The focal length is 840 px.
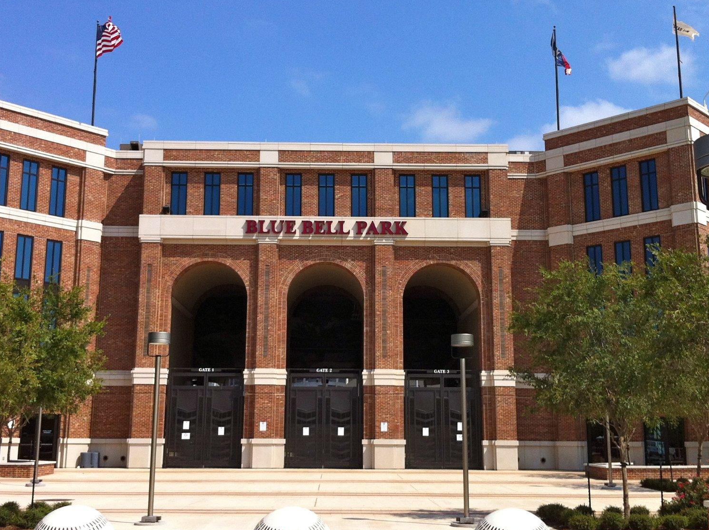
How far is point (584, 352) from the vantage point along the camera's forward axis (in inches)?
786

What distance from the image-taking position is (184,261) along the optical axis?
40460mm

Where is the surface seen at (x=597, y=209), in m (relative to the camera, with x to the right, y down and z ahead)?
(11.85, -2.71, 40.82)

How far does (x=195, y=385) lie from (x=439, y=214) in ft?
48.0

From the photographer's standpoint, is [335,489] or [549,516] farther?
[335,489]

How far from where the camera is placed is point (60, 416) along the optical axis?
38.3 m

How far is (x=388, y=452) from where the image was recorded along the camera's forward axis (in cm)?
3876

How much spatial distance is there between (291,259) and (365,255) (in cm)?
363

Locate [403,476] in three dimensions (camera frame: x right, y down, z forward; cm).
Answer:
(201, 866, 3442)

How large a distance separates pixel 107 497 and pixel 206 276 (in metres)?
21.7

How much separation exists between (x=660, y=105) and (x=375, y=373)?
59.5 feet

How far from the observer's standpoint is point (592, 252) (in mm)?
40356

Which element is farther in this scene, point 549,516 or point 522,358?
point 522,358

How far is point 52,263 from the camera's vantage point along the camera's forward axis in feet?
131

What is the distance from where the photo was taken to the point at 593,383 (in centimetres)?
1909

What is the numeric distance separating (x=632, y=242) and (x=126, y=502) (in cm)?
2643

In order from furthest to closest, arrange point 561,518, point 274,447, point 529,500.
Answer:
point 274,447
point 529,500
point 561,518

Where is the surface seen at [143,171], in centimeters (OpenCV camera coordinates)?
(-1050, -464, 4148)

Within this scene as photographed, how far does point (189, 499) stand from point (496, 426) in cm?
1926

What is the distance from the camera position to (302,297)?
50.6m

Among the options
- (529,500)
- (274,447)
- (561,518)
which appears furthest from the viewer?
(274,447)

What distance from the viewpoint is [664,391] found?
16517 millimetres

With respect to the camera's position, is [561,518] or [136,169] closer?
[561,518]
